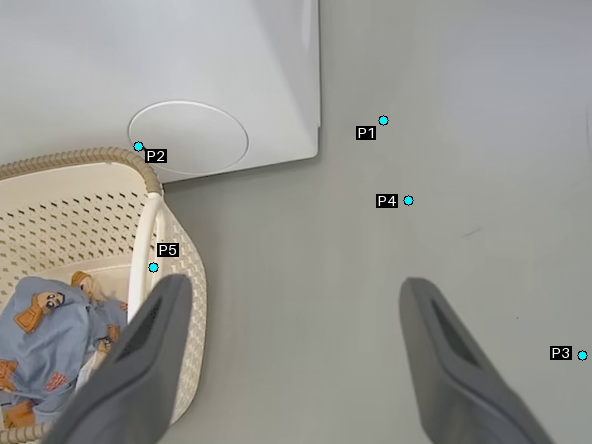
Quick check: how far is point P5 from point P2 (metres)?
0.166 metres
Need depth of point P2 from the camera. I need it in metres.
0.478 metres
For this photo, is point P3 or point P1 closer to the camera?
Point P3
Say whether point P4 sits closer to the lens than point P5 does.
No
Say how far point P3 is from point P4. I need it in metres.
0.179 metres
